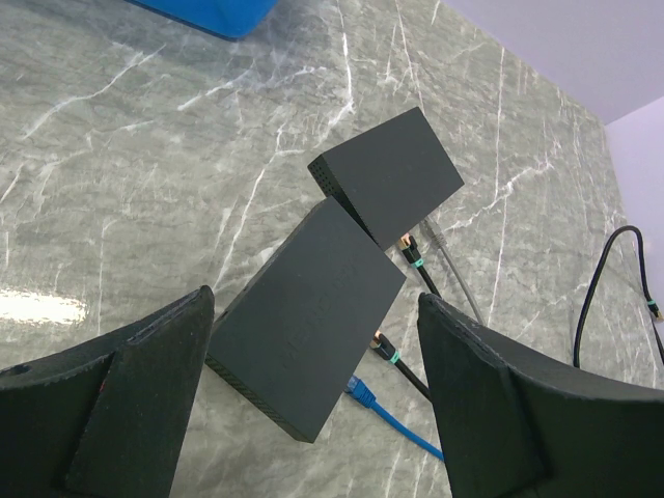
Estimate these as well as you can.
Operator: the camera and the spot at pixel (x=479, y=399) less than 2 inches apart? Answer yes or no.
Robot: no
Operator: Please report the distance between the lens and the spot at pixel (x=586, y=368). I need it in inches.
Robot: Close to 21 inches.
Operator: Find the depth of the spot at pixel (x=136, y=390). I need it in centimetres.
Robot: Looks like 9 centimetres.
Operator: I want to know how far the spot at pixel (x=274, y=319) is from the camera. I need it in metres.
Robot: I'd say 0.28 metres.
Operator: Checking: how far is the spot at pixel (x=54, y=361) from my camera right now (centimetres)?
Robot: Around 8 centimetres.
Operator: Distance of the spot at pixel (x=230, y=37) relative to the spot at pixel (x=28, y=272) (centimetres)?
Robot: Roughly 24 centimetres in a straight line.
